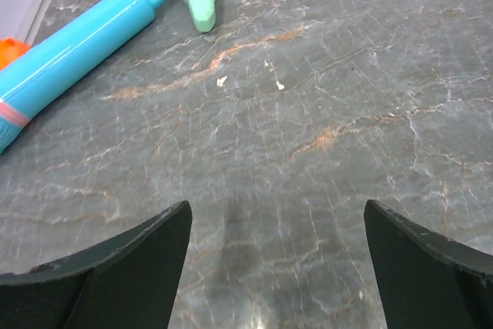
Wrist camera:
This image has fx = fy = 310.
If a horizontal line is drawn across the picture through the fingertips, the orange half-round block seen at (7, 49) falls above it.
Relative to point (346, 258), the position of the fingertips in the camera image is higher.
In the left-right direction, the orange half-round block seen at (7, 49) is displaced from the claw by 24.1 cm to the left.
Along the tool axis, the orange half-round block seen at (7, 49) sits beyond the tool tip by 17.5 cm.
